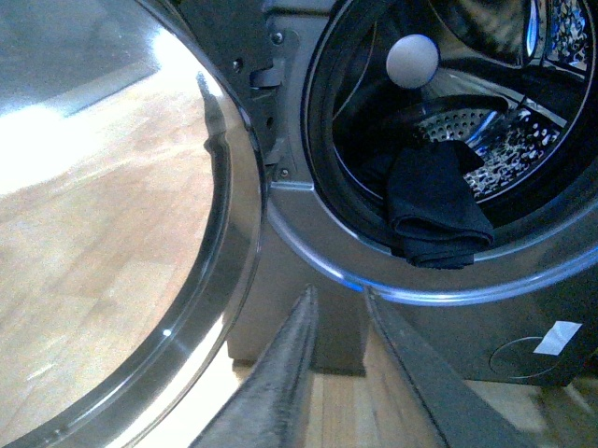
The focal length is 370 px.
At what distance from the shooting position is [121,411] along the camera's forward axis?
28.2 centimetres

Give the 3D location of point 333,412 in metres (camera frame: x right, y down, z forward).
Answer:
(0.058, 0.306, 0.620)

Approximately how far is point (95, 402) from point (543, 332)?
60.2 cm

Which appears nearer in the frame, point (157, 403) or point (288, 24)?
point (157, 403)

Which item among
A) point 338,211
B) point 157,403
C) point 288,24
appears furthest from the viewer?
point 338,211

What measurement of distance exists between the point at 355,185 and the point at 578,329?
1.326ft

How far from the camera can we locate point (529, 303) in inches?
21.07

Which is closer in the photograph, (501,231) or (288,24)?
(288,24)

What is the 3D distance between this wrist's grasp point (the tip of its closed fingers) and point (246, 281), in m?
0.193

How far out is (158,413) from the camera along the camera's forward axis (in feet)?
0.870

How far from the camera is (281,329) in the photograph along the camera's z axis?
0.264 ft

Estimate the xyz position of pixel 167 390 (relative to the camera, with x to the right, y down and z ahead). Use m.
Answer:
(-0.098, 0.121, 0.278)

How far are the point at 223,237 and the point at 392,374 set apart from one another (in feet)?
0.904

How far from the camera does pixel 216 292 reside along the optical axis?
12.49 inches

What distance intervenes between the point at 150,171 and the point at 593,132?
0.483 meters

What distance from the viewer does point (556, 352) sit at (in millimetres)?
592

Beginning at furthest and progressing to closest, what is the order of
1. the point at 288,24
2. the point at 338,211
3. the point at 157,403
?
the point at 338,211, the point at 288,24, the point at 157,403

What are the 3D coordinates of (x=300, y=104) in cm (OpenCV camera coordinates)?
(0.2, -13.6, 40.3)

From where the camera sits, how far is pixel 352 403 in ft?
2.083

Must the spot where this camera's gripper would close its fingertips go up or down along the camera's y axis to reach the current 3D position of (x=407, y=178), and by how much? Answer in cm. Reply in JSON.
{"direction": "up", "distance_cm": 9.3}

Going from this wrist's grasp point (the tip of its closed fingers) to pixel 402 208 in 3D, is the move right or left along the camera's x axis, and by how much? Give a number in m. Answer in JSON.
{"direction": "right", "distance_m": 0.124}

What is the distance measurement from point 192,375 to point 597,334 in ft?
1.992

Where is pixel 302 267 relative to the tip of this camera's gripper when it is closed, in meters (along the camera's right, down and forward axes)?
(-0.005, 0.036, 0.432)

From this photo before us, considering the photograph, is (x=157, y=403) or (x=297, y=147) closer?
(x=157, y=403)

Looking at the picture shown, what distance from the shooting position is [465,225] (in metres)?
0.457

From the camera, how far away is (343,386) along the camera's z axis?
2.170 feet

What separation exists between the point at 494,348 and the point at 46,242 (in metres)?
0.627
